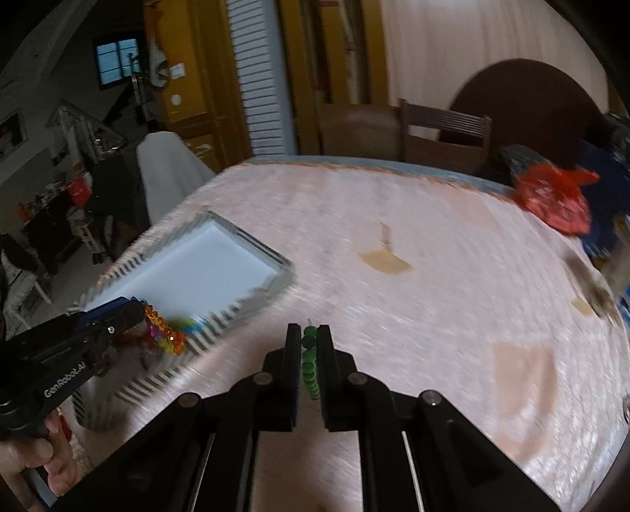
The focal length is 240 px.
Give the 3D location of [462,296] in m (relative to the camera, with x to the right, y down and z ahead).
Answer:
(0.198, 0.034, 0.254)

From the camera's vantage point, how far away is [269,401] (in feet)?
0.230

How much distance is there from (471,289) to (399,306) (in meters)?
0.110

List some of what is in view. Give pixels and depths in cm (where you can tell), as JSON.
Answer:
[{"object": "wooden chair", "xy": [445, 134]}, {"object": "green bead bracelet", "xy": [309, 362]}, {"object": "tray", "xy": [189, 268], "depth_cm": 34.3}, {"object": "coloured bracelet", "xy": [165, 335]}]

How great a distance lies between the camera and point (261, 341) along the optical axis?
0.809 ft

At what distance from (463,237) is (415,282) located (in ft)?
0.488

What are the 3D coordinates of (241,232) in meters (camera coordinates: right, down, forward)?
(-0.092, -0.054, 0.341)

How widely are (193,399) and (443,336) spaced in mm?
246

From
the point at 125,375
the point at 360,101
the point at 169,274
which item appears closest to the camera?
the point at 125,375

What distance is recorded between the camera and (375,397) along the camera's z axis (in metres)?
0.066

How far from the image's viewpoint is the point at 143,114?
2410mm

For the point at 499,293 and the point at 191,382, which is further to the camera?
the point at 499,293

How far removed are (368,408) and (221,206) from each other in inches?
19.64

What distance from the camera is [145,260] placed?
346 mm

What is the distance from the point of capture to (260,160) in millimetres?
682

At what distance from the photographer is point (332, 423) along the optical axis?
6.5 centimetres

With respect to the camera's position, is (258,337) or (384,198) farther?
(384,198)

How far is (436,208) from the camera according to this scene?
398mm
